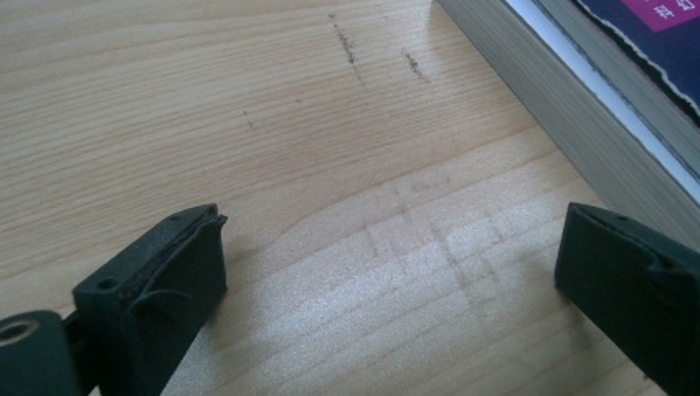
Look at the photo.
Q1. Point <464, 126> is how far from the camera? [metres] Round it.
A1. 0.12

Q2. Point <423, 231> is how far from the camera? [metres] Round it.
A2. 0.10

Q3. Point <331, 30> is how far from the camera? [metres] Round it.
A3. 0.14

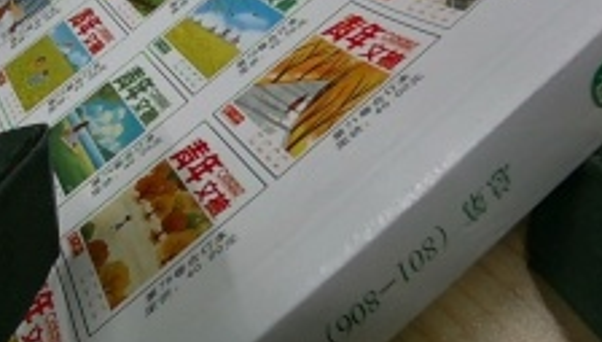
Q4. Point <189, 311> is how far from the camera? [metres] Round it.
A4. 0.08

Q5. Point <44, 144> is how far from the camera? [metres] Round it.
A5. 0.08

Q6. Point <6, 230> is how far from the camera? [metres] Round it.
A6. 0.07

